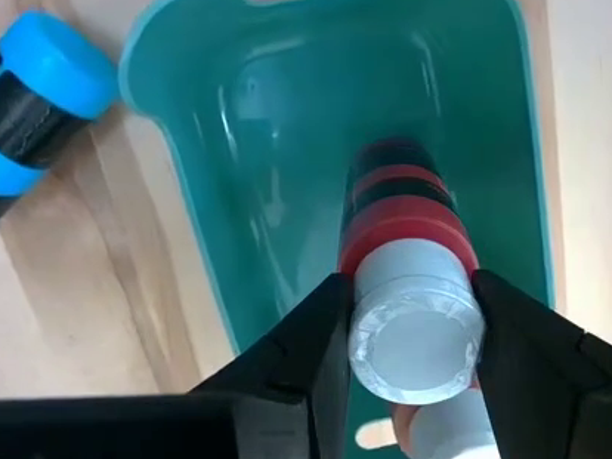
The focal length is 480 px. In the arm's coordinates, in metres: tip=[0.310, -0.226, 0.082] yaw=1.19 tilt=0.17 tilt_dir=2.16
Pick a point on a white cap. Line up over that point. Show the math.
White cap: at (417, 323)
Going straight down, the gripper lands at: (421, 299)
Gap right in the image: about -0.005 m
Gap up in the image: about 0.004 m
Image right, in the arm's axes = (cos(yaw), sin(yaw)) = (cos(1.19), sin(1.19)) = (0.372, 0.928)
Image up, in the arm's axes = (-sin(yaw), cos(yaw)) = (-0.928, 0.372)
Move = gap right * image right + gap up * image up = -0.005 * (0.372, 0.928) + 0.004 * (-0.928, 0.372) = (-0.006, -0.003) m
Target = tip + move = (0.310, -0.226) + (-0.006, -0.003) = (0.304, -0.229) m
Length of the move = sqrt((-0.006)^2 + (-0.003)^2) = 0.007 m
Already lined up (within 0.02 m)? 0.007 < 0.02, so yes
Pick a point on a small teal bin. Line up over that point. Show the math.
Small teal bin: at (277, 77)
Going straight down, the gripper lands at: (421, 299)
Gap right in the image: about -0.039 m
Gap up in the image: about 0.053 m
Image right, in the arm's axes = (cos(yaw), sin(yaw)) = (cos(1.19), sin(1.19)) = (0.372, 0.928)
Image up, in the arm's axes = (-sin(yaw), cos(yaw)) = (-0.928, 0.372)
Move = gap right * image right + gap up * image up = -0.039 * (0.372, 0.928) + 0.053 * (-0.928, 0.372) = (-0.064, -0.016) m
Target = tip + move = (0.310, -0.226) + (-0.064, -0.016) = (0.246, -0.242) m
Length of the move = sqrt((-0.064)^2 + (-0.016)^2) = 0.066 m
Already lined up (within 0.02 m)? 0.066 >= 0.02, so no
